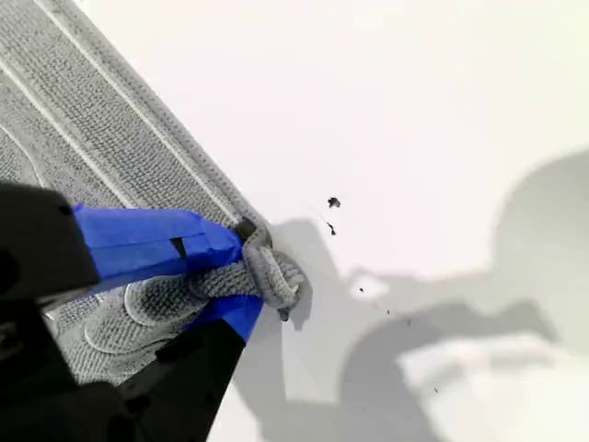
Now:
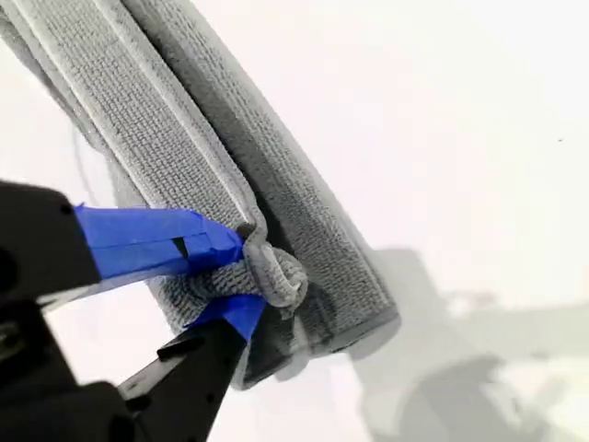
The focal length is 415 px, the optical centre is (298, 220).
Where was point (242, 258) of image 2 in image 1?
moved
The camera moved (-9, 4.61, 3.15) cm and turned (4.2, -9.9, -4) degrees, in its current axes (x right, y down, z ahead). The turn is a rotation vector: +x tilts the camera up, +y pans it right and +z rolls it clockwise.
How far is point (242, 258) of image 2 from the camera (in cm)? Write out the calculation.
Match in image 1: it moved, so can't triangulate
Depth: about 12.9 cm
